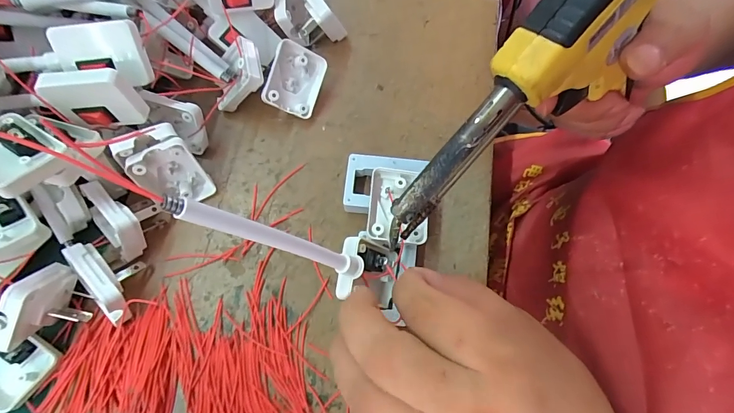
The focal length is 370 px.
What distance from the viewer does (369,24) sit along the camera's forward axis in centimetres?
32.4

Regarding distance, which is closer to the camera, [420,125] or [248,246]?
[248,246]

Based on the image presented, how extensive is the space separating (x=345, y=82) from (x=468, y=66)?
106 mm

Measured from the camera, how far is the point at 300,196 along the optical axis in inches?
10.72

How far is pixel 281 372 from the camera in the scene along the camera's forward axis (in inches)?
8.96

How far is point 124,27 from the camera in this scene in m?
0.220

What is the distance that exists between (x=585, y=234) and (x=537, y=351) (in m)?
0.140

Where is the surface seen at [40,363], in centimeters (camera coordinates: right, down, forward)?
(-20.4, 9.8, 23.1)

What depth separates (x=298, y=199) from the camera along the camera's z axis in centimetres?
27.2

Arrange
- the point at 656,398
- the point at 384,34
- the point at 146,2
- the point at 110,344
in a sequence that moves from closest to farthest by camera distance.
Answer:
1. the point at 656,398
2. the point at 110,344
3. the point at 146,2
4. the point at 384,34

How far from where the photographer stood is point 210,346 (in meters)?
0.233

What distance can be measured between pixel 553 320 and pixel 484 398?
16.0 cm

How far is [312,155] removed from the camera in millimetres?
281

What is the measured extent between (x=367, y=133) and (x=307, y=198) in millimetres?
70

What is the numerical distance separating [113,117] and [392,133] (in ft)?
0.621

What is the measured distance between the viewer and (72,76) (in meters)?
0.211

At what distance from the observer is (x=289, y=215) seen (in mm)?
266

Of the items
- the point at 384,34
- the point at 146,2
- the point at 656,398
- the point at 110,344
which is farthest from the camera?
the point at 384,34

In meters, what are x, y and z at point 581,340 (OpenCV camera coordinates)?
(0.137, 0.086, 0.236)

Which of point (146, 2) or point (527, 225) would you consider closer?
point (146, 2)

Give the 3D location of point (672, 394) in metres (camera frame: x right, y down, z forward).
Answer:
(0.164, 0.101, 0.198)

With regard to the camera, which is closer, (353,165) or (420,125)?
(353,165)

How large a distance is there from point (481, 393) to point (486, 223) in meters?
0.147
